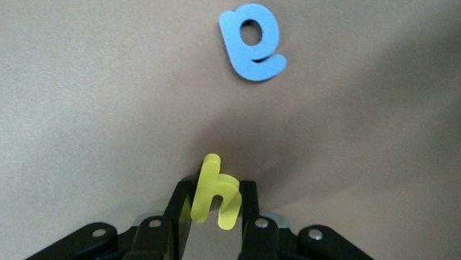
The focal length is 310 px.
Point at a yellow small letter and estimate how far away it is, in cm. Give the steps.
Location: (214, 191)
Edge pixels: (197, 186), (241, 196)
Span in the image = √((241 − 197)² + (196 − 186)²) = 45 px
True span ≈ 2.2 cm
Distance from the camera = focal length × true span / span in the image = 310 × 2.2 / 45 = 15.2 cm
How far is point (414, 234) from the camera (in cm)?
15.8
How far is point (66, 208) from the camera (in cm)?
15.9
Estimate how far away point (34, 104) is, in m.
0.149
